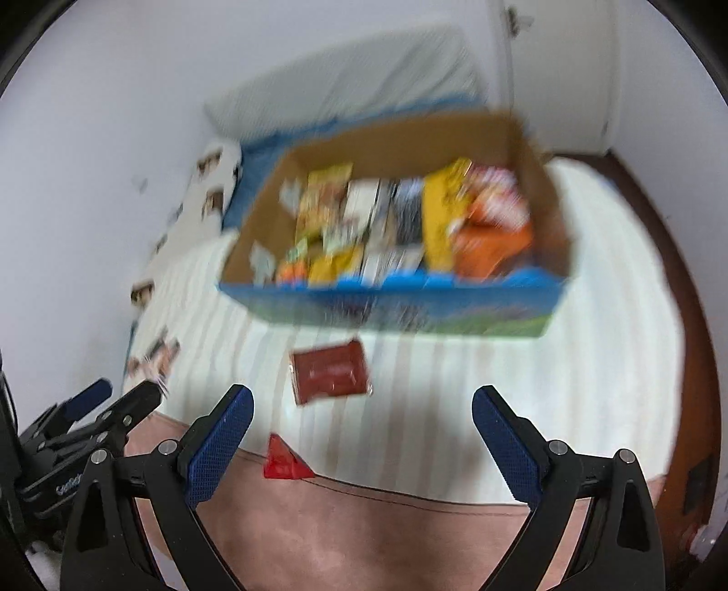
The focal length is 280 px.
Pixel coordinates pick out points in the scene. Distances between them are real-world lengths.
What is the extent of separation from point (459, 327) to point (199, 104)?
181.7 centimetres

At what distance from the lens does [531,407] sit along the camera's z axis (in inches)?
8.29

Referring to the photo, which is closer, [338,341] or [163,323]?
[338,341]

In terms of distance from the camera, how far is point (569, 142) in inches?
44.36

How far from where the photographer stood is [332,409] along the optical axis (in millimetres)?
272

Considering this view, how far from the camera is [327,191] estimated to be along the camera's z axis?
0.356 m

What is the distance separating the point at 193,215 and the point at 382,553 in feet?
4.377

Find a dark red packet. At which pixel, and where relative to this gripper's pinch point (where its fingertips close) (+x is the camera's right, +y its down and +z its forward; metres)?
[329, 371], offset (-0.034, 0.024, 0.159)

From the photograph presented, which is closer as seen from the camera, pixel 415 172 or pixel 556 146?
pixel 415 172

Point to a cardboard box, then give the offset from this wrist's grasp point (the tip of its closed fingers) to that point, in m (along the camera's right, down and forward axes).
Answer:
(400, 136), offset (0.049, -0.262, 0.175)

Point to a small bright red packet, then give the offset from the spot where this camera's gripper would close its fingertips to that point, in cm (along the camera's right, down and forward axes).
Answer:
(284, 463), offset (-8.2, 12.2, 12.9)

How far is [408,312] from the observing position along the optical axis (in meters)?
0.227

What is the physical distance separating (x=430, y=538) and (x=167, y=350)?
1.508 ft

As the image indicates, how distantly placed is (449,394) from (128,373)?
56.5 cm

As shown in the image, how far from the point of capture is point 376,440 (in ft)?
0.802

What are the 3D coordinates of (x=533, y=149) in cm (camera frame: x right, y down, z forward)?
(16.2, -15.4, 19.4)

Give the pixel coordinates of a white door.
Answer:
[559,68]

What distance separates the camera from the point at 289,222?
0.383 meters

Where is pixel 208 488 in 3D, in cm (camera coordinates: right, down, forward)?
(-4.6, 5.3, 6.3)

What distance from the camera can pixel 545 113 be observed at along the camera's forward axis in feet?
3.361

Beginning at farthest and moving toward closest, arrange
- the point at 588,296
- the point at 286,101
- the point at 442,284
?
1. the point at 286,101
2. the point at 588,296
3. the point at 442,284
